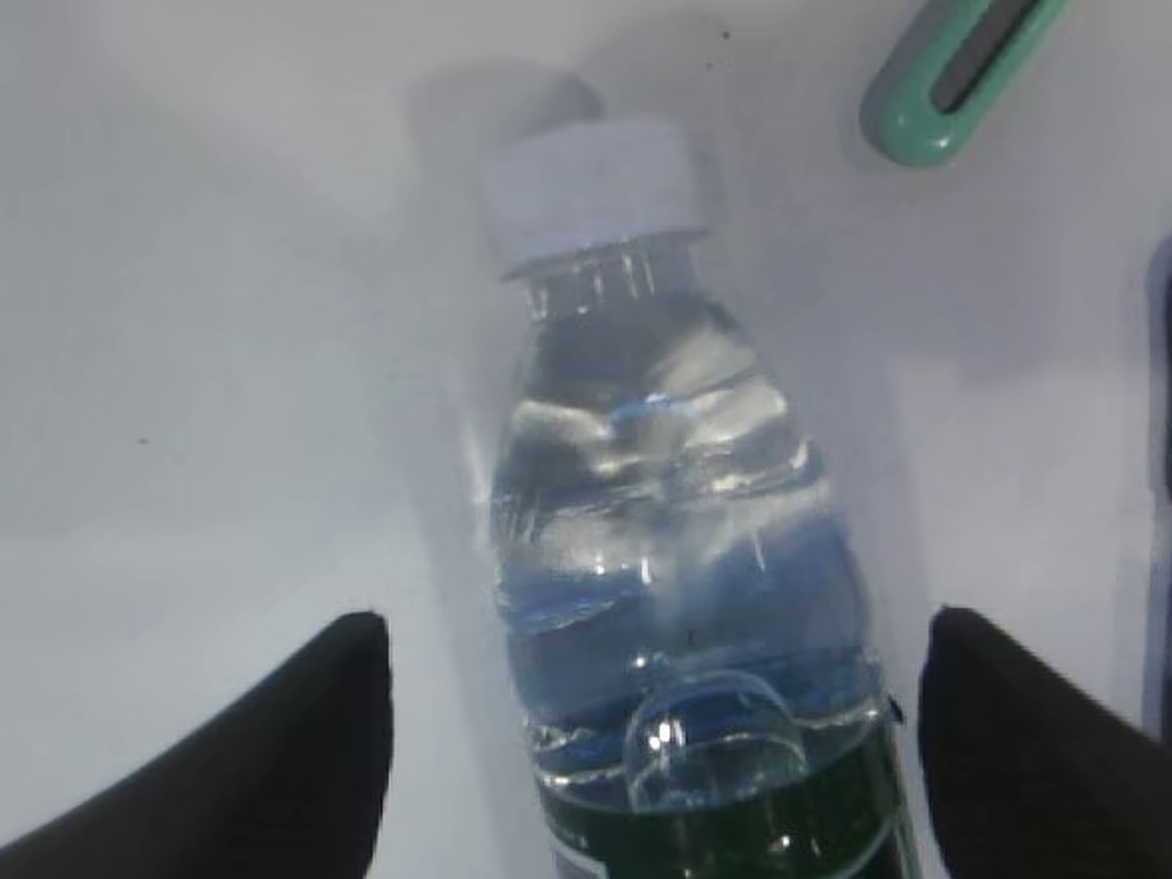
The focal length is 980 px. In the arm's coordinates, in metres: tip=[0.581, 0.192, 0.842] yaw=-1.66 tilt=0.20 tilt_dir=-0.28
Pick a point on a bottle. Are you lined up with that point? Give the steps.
Bottle: at (680, 592)
Spot straight below the gripper: (651, 627)
Offset right in the image ≈ 0.005 m
Offset up in the image ≈ 0.004 m
Image right, in the arm's axes = (cos(yaw), sin(yaw)) = (cos(-1.66), sin(-1.66)) = (-0.089, -0.996)
Image up, in the arm's axes = (-sin(yaw), cos(yaw)) = (0.996, -0.089)
Move = offset right · image right + offset up · image up = 0.005 · (-0.089, -0.996) + 0.004 · (0.996, -0.089) = (0.004, -0.005) m
Goal = tip + move = (0.581, 0.192) + (0.004, -0.005) = (0.585, 0.187) m
Distance to move = √(0.004² + (-0.005)²) = 0.006 m
Lined up (within 0.02 m)? 0.006 < 0.02, so yes
